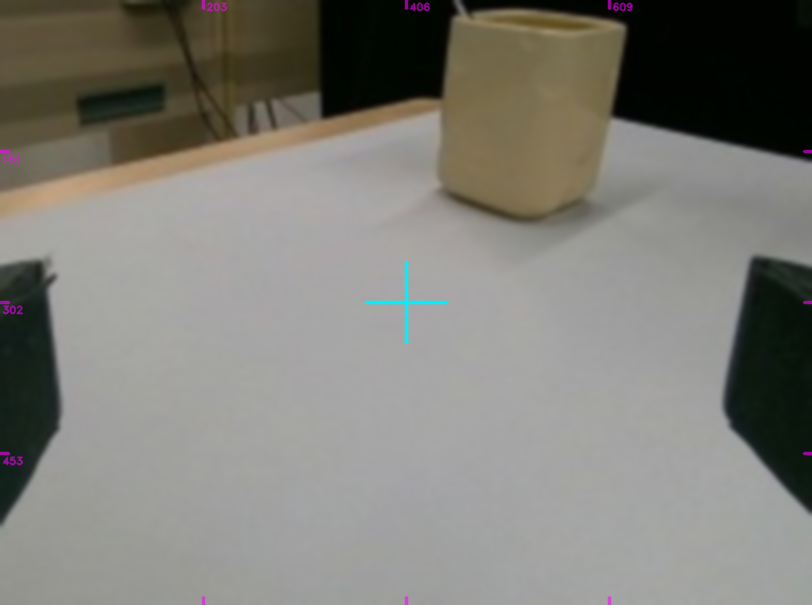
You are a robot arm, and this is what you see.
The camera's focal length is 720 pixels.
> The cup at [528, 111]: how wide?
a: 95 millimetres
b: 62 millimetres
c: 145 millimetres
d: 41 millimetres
a
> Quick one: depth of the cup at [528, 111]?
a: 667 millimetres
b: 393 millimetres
b
